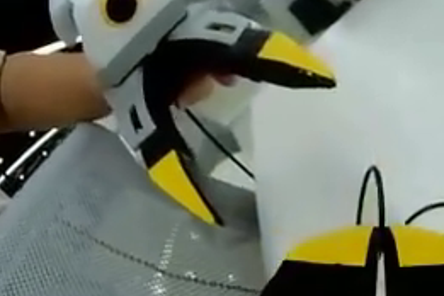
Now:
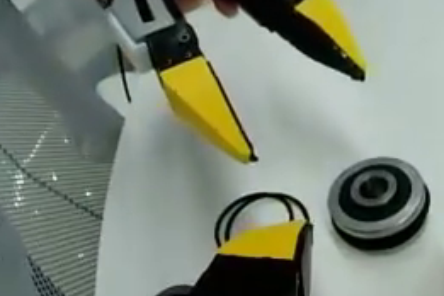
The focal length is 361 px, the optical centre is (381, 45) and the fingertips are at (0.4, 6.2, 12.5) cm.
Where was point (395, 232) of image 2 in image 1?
out of view
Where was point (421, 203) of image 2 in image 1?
out of view
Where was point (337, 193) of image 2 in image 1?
out of view
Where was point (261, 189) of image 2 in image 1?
[424, 204]
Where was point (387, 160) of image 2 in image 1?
out of view
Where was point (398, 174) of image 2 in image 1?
out of view
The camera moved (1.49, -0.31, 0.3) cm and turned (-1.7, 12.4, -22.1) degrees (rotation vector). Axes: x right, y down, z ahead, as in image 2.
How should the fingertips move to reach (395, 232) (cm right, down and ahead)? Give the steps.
Same point in image 1: out of view, so can't triangulate
Depth ≈ 12.4 cm
Right of the camera ≈ 0.5 cm
Down from the camera ≈ 7.1 cm
From the fingertips = (right, down, depth) - fingertips = (0.5, 7.1, 12.4) - (0.4, 6.2, 12.5) = (0.1, 0.9, -0.1) cm
Between the fingers? yes
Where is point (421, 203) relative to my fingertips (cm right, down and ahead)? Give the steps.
Same point in image 1: out of view, so can't triangulate
Depth ≈ 13.3 cm
Right of the camera ≈ 1.6 cm
Down from the camera ≈ 6.3 cm
From the fingertips = (right, down, depth) - fingertips = (1.6, 6.3, 13.3) - (0.4, 6.2, 12.5) = (1.2, 0.1, 0.8) cm
Between the fingers? maybe
